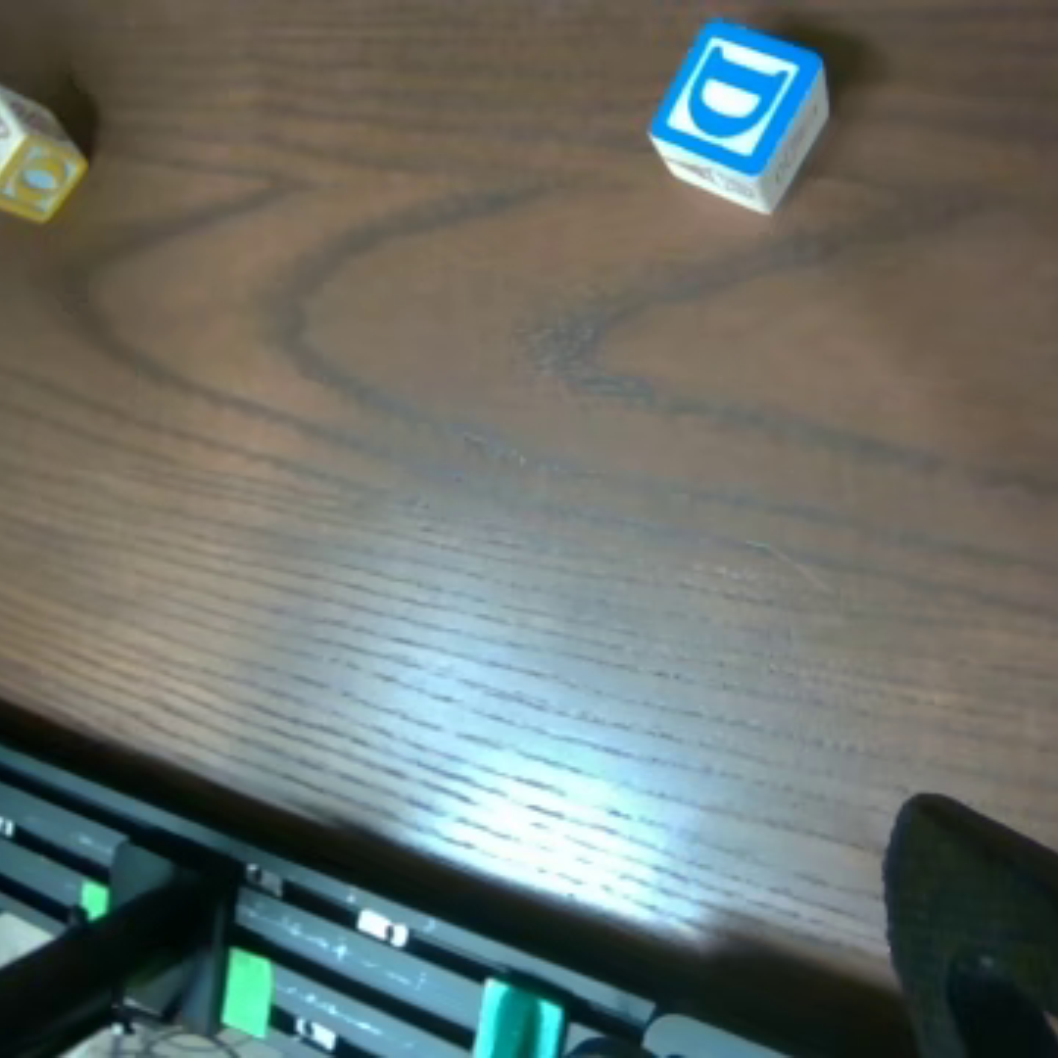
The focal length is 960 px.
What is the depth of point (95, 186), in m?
0.344
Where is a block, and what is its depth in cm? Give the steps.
Pixel: (742, 119)
Opposite edges: (677, 80), (807, 148)
Apparent size = sqrt((807 - 677)**2 + (148 - 80)**2) = 147 px
True size ~ 3.5 cm
Distance from the camera = focal length * true size / apparent size = 960 * 3.5 / 147 = 22.9 cm
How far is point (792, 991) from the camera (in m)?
0.241
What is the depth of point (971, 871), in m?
0.078
